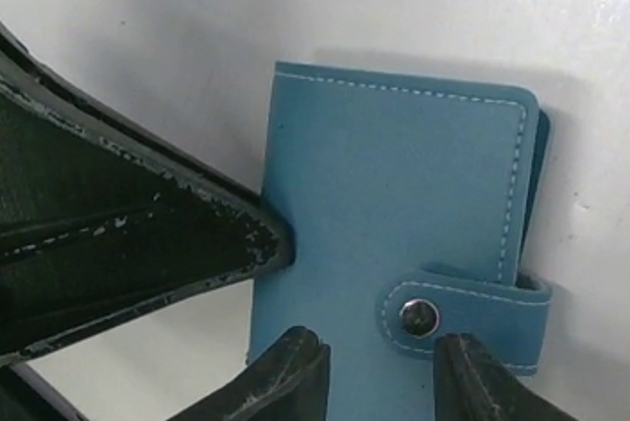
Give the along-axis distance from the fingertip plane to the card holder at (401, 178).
approximately 4.3 cm
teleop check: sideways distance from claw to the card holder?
0.4 cm to the right
